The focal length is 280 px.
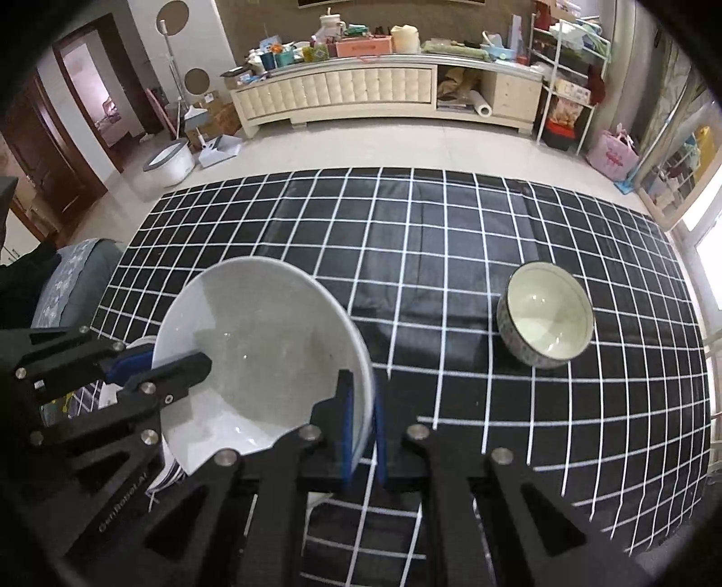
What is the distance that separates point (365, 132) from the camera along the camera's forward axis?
1279 millimetres

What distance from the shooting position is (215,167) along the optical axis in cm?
132.6

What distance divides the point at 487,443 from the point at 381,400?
19.8 cm

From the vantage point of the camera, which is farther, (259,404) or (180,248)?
(180,248)

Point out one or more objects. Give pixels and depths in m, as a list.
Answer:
- white bin (169, 160): 1.144 m
- cream cabinet (361, 95): 1.174 m
- small patterned bowl (546, 314): 0.262 m
- black grid cloth (428, 253): 0.330 m

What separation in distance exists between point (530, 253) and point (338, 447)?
0.352 metres

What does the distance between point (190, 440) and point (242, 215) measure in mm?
383

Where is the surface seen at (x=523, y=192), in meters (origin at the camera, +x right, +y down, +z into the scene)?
(0.264, -0.187, 0.367)

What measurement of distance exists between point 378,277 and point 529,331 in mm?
186

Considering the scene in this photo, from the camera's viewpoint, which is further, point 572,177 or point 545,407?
point 572,177

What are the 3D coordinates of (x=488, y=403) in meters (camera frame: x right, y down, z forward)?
(0.126, 0.096, 0.241)

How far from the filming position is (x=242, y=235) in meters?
0.383

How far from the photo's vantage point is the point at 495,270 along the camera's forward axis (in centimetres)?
30.8

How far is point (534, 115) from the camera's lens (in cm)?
107.1

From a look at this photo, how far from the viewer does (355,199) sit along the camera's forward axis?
0.388 meters

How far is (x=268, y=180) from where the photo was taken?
44.1cm

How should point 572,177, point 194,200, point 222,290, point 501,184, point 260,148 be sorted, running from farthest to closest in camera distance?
point 260,148 > point 572,177 > point 194,200 > point 501,184 > point 222,290

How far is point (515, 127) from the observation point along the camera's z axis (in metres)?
1.240
